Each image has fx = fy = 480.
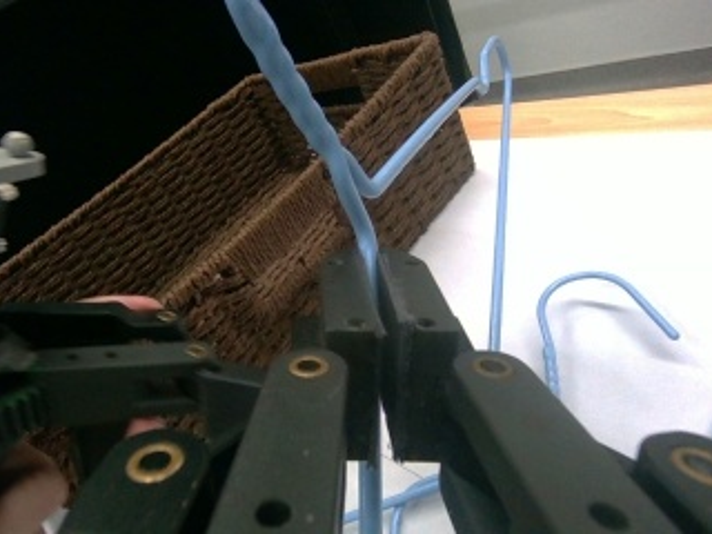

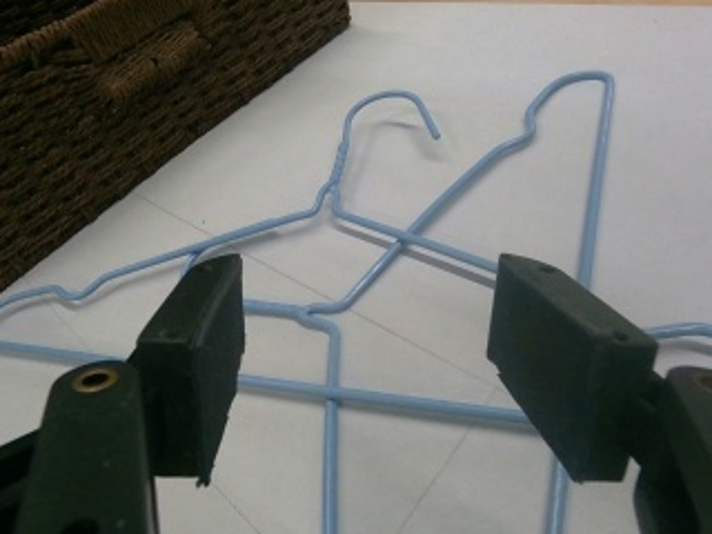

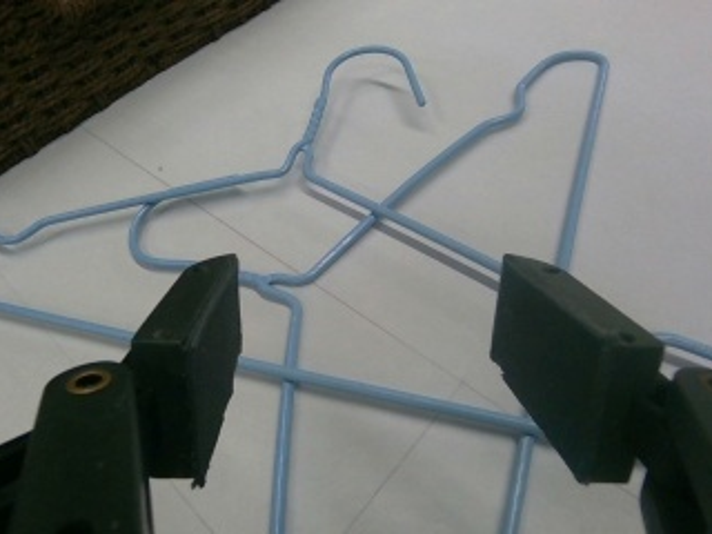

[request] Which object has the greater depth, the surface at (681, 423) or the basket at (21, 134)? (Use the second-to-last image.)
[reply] basket at (21, 134)
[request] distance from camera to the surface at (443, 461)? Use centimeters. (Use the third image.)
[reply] 15.8
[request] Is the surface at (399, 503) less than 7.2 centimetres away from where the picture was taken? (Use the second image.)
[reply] no
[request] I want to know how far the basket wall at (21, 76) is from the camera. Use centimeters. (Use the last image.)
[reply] 26.7
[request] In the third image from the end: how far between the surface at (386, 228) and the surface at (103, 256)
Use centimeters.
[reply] 28.4
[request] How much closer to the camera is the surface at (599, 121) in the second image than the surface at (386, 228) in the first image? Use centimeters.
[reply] 9.4
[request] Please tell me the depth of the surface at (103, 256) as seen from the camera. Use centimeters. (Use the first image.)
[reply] 45.4
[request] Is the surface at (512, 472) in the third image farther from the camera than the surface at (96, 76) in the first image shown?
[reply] no
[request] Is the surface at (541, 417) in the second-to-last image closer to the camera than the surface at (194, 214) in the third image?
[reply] yes
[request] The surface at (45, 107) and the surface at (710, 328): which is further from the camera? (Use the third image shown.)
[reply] surface at (45, 107)
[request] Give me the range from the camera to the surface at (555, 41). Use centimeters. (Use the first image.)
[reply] 162.5
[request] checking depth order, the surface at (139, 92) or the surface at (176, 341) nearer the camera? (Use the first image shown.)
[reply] surface at (176, 341)
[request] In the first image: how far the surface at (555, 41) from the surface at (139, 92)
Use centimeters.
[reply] 132.7
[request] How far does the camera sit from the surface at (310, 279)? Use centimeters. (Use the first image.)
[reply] 31.9
